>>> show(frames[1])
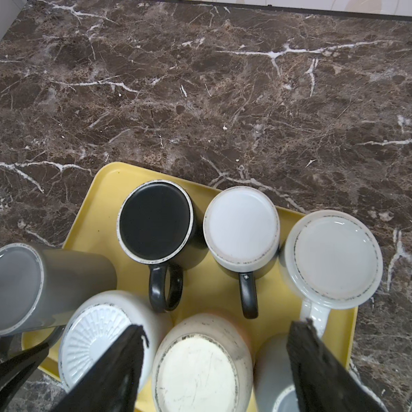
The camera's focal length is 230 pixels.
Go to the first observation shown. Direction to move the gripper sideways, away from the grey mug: right.
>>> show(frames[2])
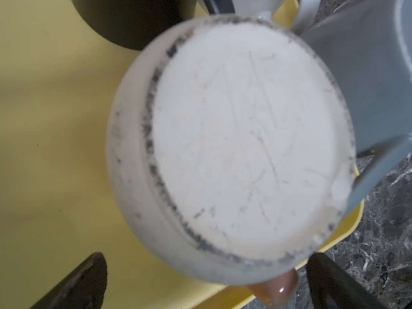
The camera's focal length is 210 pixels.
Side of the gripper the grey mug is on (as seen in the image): right
